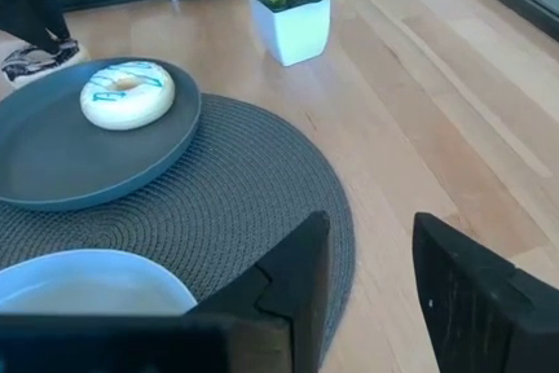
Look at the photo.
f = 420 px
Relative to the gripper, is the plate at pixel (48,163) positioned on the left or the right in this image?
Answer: Left.
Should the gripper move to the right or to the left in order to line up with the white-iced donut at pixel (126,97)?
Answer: Left.
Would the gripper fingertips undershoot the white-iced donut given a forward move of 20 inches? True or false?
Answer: False.
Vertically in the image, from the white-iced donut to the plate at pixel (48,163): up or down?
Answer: Down.
